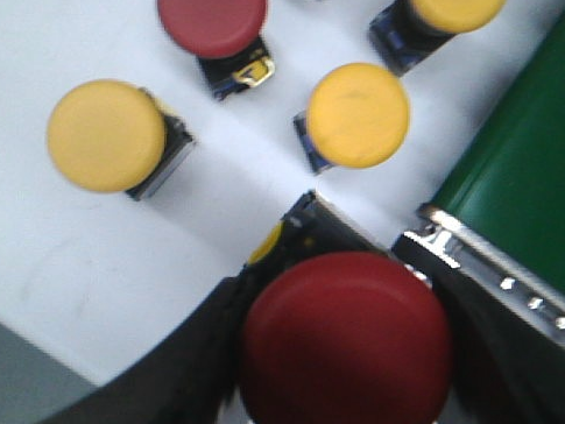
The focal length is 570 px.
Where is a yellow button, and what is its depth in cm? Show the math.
Position in the image: (106, 127)
Edge pixels: (106, 79), (106, 191)
Size in the image = 191 - 79 = 112 px
Physical size ≈ 3.8 cm
Depth = focal length · physical size / size in the image = 570 · 3.8 / 112 = 19.3 cm
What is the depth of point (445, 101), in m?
0.285
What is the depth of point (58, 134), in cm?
19.3
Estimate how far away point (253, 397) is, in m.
0.099
